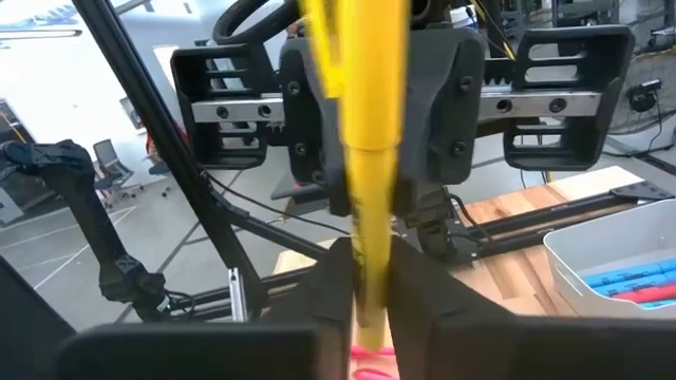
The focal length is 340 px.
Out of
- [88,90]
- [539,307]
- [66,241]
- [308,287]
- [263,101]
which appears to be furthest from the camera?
[88,90]

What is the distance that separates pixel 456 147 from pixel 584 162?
64 mm

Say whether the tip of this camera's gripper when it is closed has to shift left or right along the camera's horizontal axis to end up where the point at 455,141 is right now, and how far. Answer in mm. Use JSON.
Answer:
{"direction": "right", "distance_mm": 37}

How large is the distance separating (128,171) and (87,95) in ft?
3.732

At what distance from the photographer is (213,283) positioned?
95.45 inches

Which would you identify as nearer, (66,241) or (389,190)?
(389,190)

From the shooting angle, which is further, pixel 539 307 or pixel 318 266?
pixel 539 307

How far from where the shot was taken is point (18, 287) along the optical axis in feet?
6.049

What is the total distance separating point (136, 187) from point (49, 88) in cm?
166.0

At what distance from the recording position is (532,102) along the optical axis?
141 mm

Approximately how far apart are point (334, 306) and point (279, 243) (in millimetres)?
560

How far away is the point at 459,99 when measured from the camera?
0.418ft

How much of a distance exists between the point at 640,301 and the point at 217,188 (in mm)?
627

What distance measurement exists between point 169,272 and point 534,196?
2808mm

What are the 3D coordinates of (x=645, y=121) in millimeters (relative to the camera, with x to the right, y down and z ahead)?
(1973, -446, 2149)

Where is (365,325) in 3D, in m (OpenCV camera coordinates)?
(0.009, 0.038, 0.098)

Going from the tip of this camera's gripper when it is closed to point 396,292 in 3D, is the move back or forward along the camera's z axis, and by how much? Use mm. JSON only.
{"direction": "back", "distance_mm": 23}

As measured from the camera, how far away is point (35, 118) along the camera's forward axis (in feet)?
14.693

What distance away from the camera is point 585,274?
1.612 feet

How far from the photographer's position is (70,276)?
333.3 centimetres

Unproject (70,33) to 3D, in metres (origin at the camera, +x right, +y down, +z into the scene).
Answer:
(-3.366, -2.029, 4.322)

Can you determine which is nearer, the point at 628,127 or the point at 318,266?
the point at 318,266

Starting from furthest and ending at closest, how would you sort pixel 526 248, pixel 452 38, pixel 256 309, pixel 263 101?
pixel 256 309, pixel 526 248, pixel 263 101, pixel 452 38

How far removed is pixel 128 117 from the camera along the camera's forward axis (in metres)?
4.797

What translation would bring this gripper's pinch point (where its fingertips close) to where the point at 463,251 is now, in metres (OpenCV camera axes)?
(0.214, 0.086, 0.489)

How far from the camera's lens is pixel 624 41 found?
0.425 feet

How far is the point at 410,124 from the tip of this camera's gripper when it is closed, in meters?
0.042
